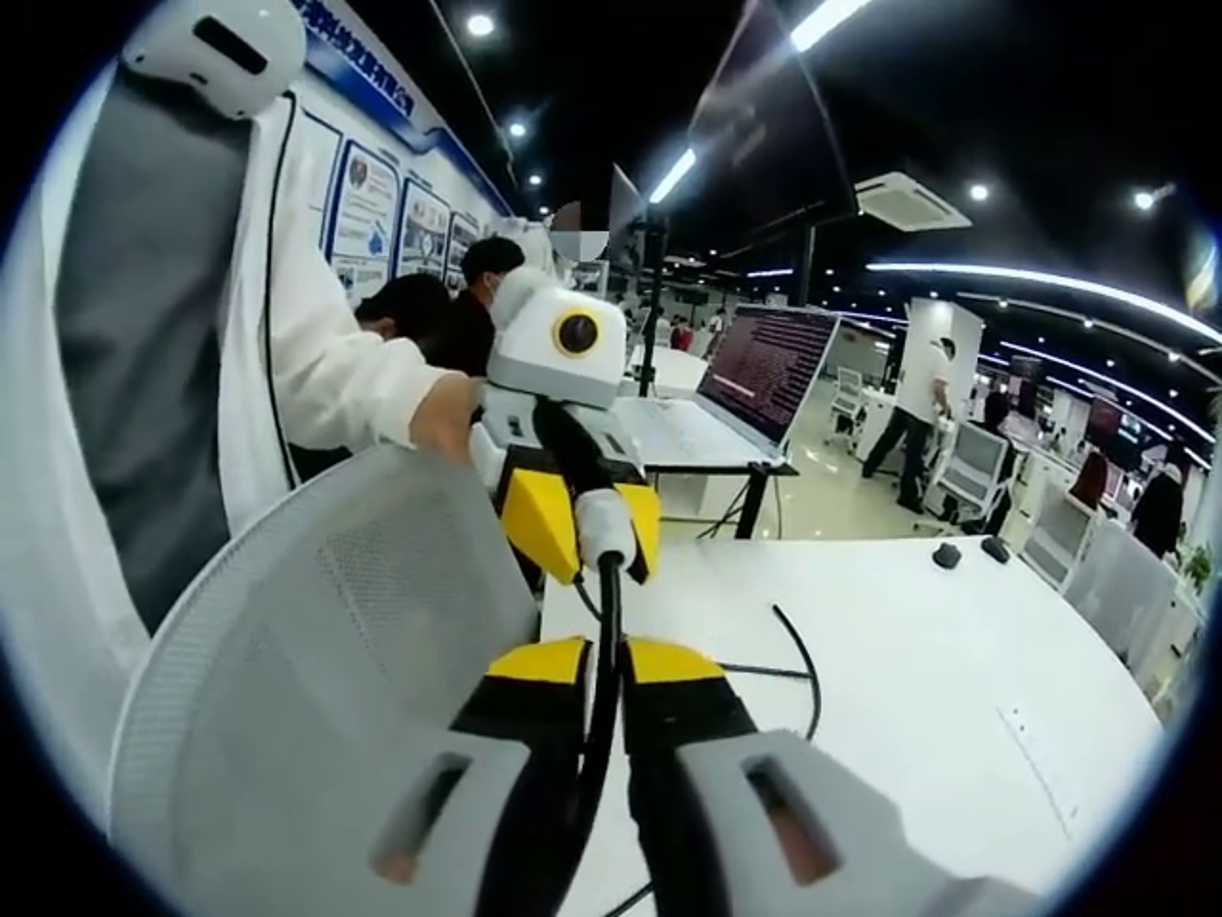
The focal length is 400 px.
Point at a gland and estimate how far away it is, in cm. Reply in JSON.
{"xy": [604, 526], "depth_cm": 14.4}
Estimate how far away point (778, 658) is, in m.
0.391
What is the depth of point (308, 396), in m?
0.246
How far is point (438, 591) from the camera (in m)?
0.282
